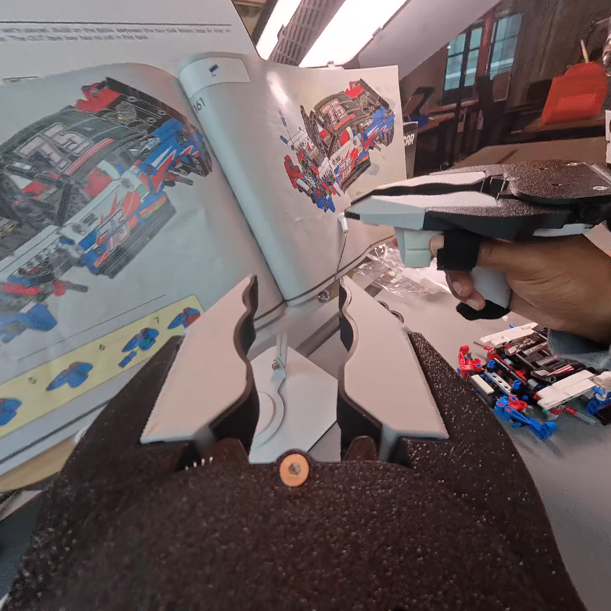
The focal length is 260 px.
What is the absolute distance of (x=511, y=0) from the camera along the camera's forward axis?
3.705 m

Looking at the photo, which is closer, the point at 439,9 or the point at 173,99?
the point at 173,99

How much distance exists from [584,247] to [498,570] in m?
0.207

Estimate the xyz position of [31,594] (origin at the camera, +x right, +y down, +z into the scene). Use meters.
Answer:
(-0.042, 0.044, 0.039)

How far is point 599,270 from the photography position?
162 millimetres

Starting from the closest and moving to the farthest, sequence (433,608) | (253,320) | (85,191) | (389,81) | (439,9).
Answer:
(433,608) → (253,320) → (85,191) → (389,81) → (439,9)

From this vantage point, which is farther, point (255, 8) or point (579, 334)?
point (255, 8)

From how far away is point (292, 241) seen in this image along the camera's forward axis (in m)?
0.215

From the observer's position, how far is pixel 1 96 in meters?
0.142

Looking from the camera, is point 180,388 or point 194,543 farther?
point 180,388

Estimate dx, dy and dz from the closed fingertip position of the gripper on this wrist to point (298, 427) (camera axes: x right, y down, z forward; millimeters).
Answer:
(-9, 162, 156)

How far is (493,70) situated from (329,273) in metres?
5.774

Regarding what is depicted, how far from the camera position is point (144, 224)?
17.1cm

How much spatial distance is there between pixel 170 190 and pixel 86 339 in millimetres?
110

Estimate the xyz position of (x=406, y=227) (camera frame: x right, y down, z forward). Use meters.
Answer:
(0.074, -0.057, 0.188)

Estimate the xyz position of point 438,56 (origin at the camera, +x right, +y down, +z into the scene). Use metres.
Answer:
(2.302, -4.308, 4.441)

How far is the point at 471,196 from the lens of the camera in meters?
0.174

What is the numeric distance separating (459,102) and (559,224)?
4.495 metres

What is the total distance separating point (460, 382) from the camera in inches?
2.98

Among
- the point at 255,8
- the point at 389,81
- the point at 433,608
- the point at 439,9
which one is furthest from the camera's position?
the point at 255,8

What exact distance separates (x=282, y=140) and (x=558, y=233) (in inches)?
8.26

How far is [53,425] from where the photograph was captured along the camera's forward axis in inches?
5.87

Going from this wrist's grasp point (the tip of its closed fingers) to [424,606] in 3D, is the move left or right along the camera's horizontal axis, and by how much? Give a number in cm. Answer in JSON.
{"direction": "right", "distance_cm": 1.7}

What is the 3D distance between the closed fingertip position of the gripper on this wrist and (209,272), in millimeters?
80

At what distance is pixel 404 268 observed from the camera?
0.502m

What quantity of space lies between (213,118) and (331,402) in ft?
1.031

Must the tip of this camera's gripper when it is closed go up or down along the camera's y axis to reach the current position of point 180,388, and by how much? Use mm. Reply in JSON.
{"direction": "down", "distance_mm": 38}
